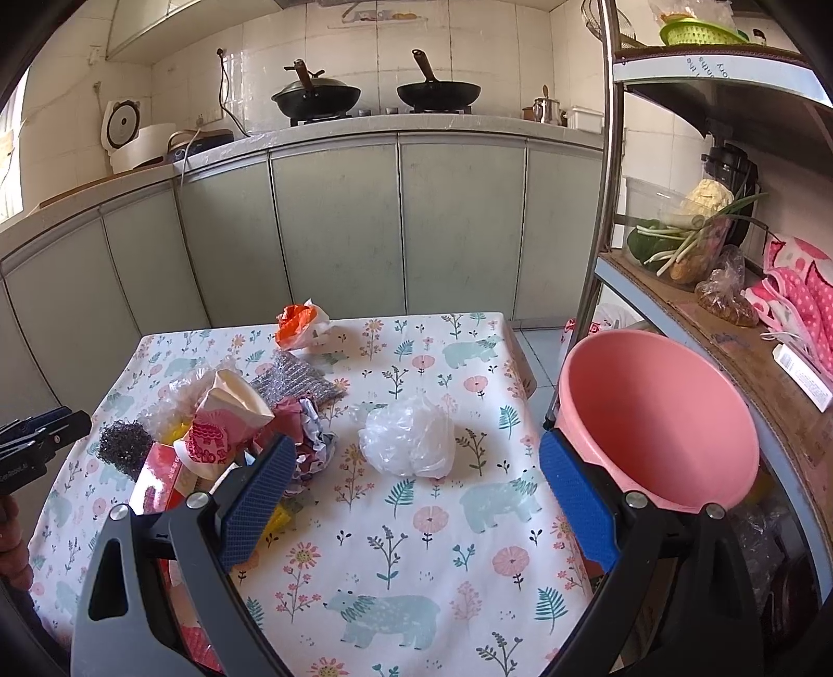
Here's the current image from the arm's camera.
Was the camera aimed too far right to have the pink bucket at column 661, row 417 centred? No
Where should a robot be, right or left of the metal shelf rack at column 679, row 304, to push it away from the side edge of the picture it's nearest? Right
